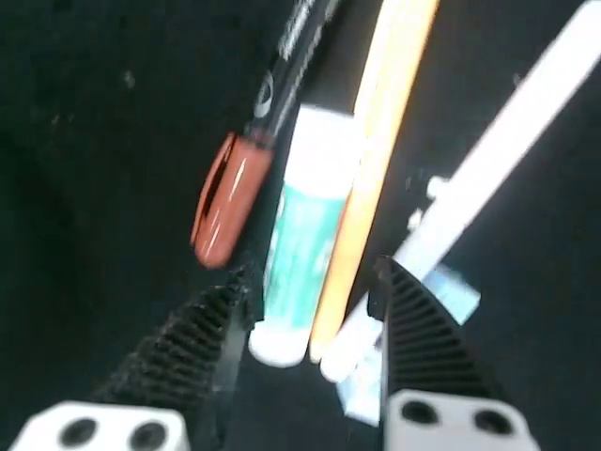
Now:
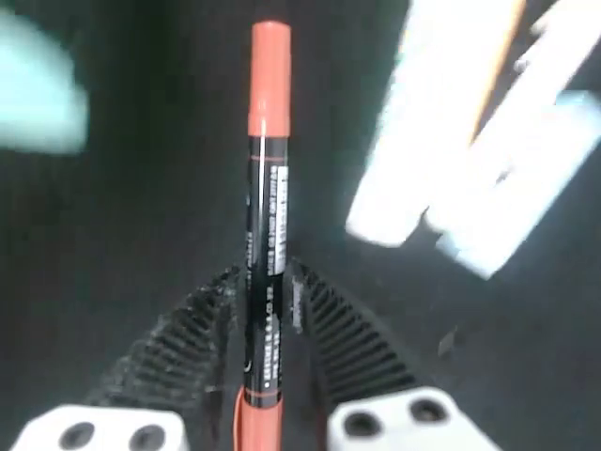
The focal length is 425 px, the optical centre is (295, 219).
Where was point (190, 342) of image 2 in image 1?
on the gripper
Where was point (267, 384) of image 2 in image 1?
out of view
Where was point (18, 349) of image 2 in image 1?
out of view
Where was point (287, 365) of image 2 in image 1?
out of view
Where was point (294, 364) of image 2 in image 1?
out of view
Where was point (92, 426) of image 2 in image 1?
on the gripper
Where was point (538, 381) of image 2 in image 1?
out of view
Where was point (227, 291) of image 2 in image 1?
on the gripper
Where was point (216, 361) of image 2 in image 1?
on the gripper
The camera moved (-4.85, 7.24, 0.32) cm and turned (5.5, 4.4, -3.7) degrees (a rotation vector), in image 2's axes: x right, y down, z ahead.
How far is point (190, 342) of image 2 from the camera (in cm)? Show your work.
Match in image 1: it moves with the camera, so can't triangulate
Depth ≈ 9.9 cm
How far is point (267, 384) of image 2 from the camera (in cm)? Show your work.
Match in image 1: out of view, so can't triangulate
Depth ≈ 13.1 cm
